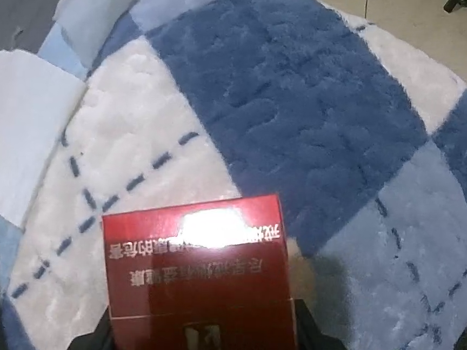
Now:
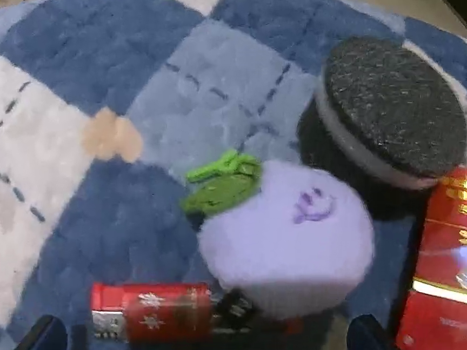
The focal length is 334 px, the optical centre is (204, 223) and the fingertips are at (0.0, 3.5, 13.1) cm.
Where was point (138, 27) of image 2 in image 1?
[357, 115]
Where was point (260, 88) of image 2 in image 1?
[449, 277]
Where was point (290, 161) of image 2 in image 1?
out of view
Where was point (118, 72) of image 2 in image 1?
[318, 182]
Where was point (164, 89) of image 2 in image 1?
[363, 240]
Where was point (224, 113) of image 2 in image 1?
[408, 301]
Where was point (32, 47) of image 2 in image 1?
[210, 71]
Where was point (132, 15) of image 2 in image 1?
[351, 89]
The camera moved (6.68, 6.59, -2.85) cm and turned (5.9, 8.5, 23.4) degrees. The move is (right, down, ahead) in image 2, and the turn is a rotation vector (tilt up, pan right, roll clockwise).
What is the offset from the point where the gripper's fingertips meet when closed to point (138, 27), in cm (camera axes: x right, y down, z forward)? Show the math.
Match in image 1: (357, 115)
Lens distortion: too large to triangulate
Estimated depth ≈ 17.6 cm
Right of the camera ≈ -4.0 cm
Down from the camera ≈ -12.1 cm
From the fingertips = (right, down, depth) - fingertips = (-4.0, -12.1, 17.6) - (0.0, 3.5, 13.1) = (-4.0, -15.6, 4.5) cm
Between the fingers? no
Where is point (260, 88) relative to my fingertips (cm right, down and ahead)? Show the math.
Match in image 1: (449, 277)
Lens distortion: large, but it mostly cancels out here
Corrected for the turn = (449, 277) rotated by (-5.9, -8.5, -23.4) degrees = (390, 221)
Parallax in y = 221 - 88 = 133 px
Pixels from centre = 221 - 223 = -2 px
Depth = (focal length · move down - pixels from centre · move ahead) / parallax = (334 · 6.59 - (-2) · (-2.85)) / 133 = (2201.06 - 5.7) / 133 = 2195.36 / 133 = 16.5 cm
Right of the camera ≈ 3.0 cm
Down from the camera ≈ -7.2 cm
From the fingertips = (right, down, depth) - fingertips = (3.0, -7.2, 16.5) - (0.0, 3.5, 13.1) = (3.0, -10.7, 3.4) cm
Between the fingers? no
